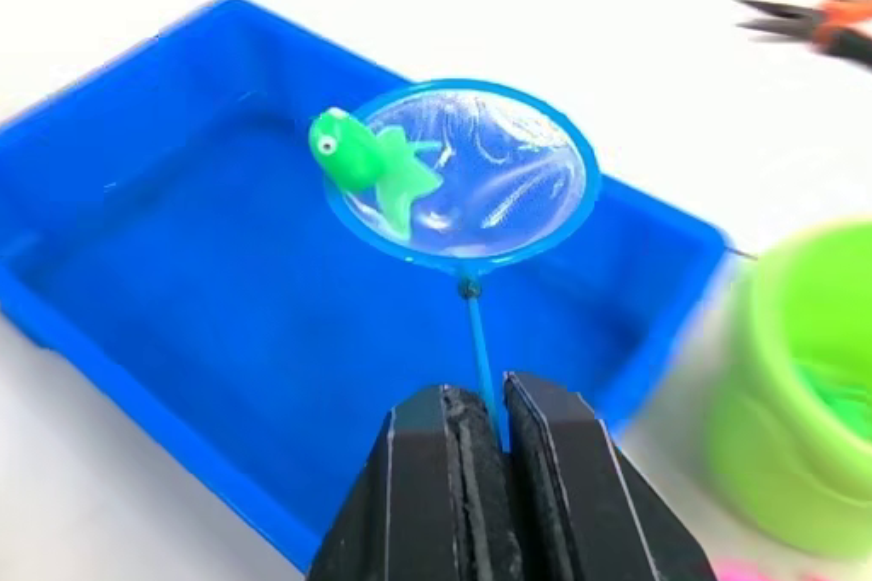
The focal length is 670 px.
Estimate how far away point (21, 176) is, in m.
0.309
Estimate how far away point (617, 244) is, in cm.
27.5
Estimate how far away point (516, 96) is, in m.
0.196
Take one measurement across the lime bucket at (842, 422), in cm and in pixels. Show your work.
True size ≈ 11.8 cm
Edges: (842, 225), (842, 556)
Apparent size = 556 − 225 = 331 px
